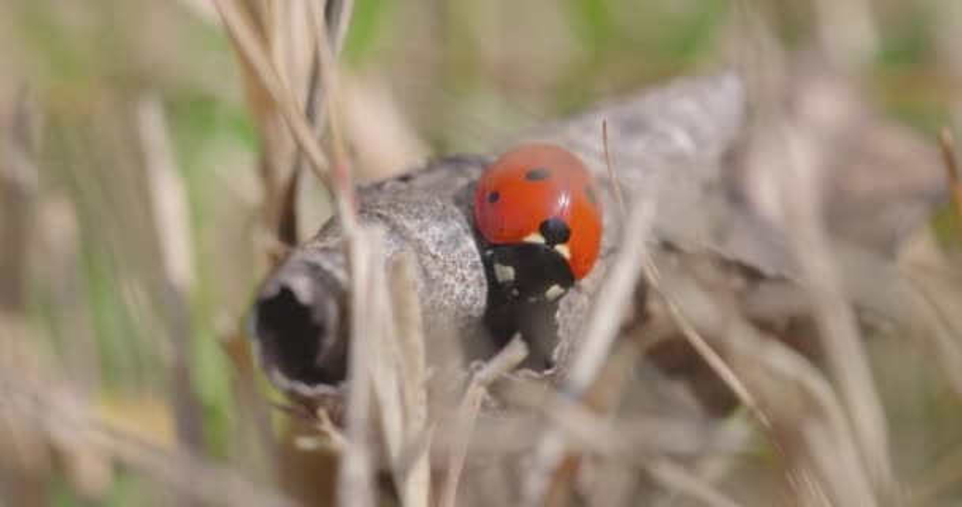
### The red ladybug shell seen at (541, 202) is how far from the dry plant stalk seen at (833, 316), in meters?
Roughly 0.014 metres.

### Between point (399, 352) and point (57, 240), which is nearer the lens?
Point (399, 352), I think.

### How far does the camera sit from point (660, 144), in meters?
Maybe 0.091 metres.

### Could you check if the red ladybug shell seen at (541, 202) is closer to the camera than 0.2 metres? Answer yes or no.
Yes.

### Please report the distance between the lens and the dry plant stalk seen at (833, 316). In meters, please.
Depth: 0.081 metres.

